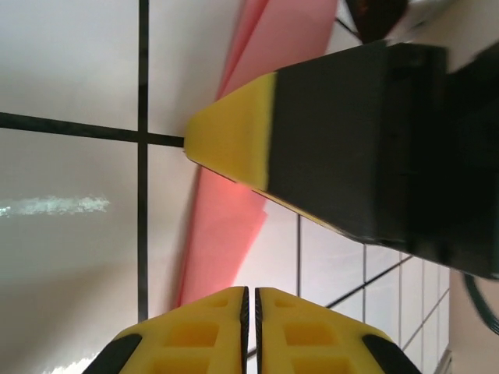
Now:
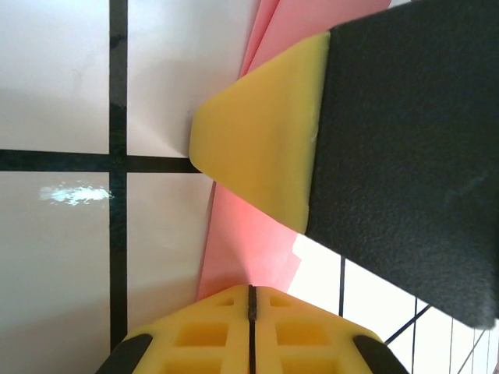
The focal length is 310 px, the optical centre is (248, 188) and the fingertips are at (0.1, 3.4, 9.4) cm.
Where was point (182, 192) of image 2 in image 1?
[183, 161]
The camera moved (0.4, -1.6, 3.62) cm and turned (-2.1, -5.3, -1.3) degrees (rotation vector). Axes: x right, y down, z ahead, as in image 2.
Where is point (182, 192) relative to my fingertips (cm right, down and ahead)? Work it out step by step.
Match in image 1: (183, 161)
Lens distortion: small
Corrected for the turn = (183, 161) rotated by (2.1, 5.3, 1.3) degrees = (213, 149)
Shift in y = 149 - 192 = -43 px
Pixels from centre = 149 - 188 = -39 px
Depth = (focal length * move down - pixels from centre * move ahead) / shift = (310 * (-1.6) - (-39) * 3.62) / (-43) = (-496 - (-141.18)) / (-43) = -354.82 / (-43) = 8.3 cm
Right of the camera = (x - centre x) * depth / focal length = (182 - 248) * 8.3 / 310 = -1.8 cm
Down from the camera = (y - centre y) * depth / focal length = (192 - 188) * 8.3 / 310 = 0.1 cm
From the fingertips = (right, down, depth) - fingertips = (-1.8, 0.1, 8.3) - (0.1, 3.4, 9.4) = (-1.9, -3.3, -1.1) cm
Between the fingers? no
